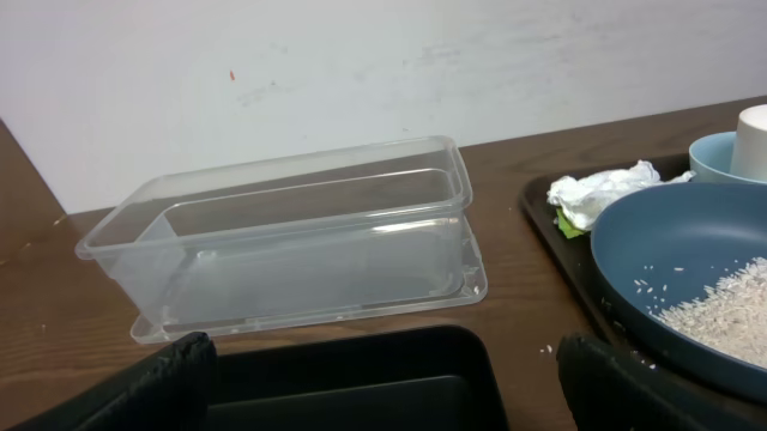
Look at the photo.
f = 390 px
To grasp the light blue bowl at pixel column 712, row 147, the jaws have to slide right.
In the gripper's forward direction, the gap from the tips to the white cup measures 249 mm.
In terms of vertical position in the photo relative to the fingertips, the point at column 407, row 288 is further up.
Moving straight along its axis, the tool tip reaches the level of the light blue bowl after 304 mm.
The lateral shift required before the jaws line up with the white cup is 309 mm right.
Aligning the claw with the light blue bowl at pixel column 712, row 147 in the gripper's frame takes 324 mm right and 35 mm down.
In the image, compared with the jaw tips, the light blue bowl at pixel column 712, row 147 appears higher.
